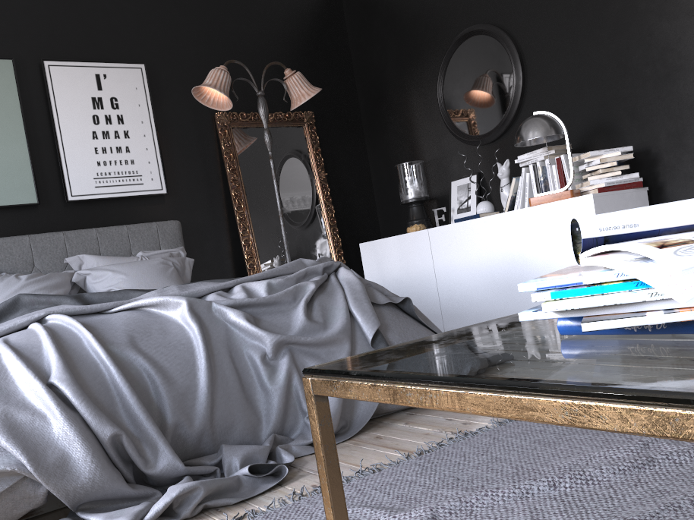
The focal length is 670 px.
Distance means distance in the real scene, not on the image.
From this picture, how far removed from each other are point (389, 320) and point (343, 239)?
3.35 metres

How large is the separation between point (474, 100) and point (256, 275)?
9.62 ft

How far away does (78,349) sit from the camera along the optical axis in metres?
2.50

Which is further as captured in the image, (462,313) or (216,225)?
(216,225)

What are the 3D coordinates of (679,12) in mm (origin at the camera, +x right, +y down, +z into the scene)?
(1973, -1465, 4029)

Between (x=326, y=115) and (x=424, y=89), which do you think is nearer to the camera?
(x=424, y=89)

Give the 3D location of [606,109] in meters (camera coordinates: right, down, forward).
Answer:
(1.72, -1.00, 4.50)

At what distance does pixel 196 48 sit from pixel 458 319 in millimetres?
3193

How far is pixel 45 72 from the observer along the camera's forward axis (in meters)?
5.07

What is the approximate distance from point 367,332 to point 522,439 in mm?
892

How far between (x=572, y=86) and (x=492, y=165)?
0.91 m

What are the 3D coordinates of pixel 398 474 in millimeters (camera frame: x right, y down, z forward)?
(166, 694, 2156)

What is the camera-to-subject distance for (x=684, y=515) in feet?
4.96

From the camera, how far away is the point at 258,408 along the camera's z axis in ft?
8.85

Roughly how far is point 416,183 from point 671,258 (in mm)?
5289

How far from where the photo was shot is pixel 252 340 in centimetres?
280

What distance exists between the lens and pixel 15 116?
4930mm

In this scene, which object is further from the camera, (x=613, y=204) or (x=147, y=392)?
(x=613, y=204)

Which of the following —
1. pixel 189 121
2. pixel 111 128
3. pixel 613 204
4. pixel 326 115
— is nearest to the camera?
pixel 613 204

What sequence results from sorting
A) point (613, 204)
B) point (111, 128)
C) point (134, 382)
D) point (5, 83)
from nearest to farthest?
1. point (134, 382)
2. point (613, 204)
3. point (5, 83)
4. point (111, 128)

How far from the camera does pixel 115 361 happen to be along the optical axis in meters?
2.50

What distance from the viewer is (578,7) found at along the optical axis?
4.58m

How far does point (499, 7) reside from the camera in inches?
202
